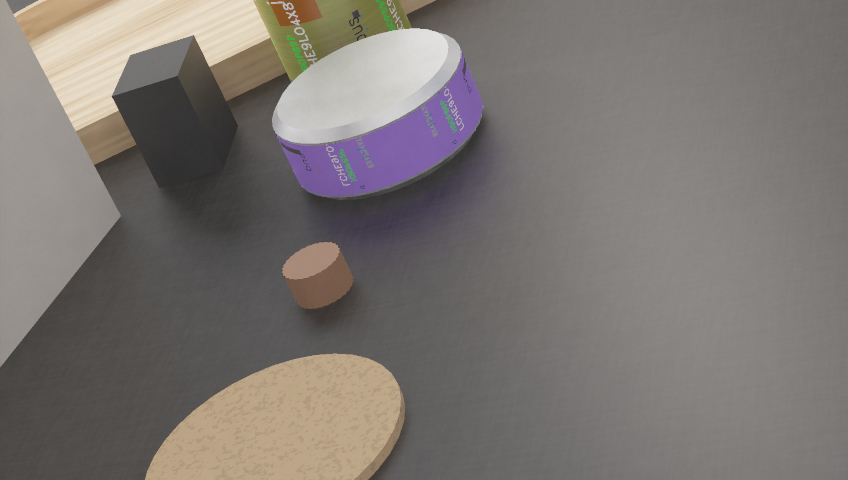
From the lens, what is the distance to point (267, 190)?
877 mm

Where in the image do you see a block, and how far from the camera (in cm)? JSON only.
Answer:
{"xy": [175, 111], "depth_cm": 89.7}

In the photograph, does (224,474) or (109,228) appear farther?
(109,228)

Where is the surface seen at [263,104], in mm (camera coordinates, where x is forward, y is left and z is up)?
(953, 75, 63)

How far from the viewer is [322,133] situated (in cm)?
82.3

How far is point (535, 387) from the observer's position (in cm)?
68.0

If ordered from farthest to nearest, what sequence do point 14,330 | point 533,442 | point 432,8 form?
1. point 432,8
2. point 14,330
3. point 533,442

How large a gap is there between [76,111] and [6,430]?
0.272 meters

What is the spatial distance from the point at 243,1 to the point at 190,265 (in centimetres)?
25.6

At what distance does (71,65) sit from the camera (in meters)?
1.079

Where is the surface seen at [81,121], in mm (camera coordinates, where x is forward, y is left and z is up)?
(1010, 170, 59)

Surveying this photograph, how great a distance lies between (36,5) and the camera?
1.128 metres

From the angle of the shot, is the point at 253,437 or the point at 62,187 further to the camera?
the point at 62,187

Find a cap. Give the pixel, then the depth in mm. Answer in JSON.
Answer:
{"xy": [317, 275], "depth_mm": 771}

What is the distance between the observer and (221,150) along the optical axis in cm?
91.4

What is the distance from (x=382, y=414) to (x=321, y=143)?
6.47 inches

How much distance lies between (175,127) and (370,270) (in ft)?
0.518

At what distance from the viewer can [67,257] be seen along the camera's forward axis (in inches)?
34.50

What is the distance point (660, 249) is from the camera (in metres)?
0.722
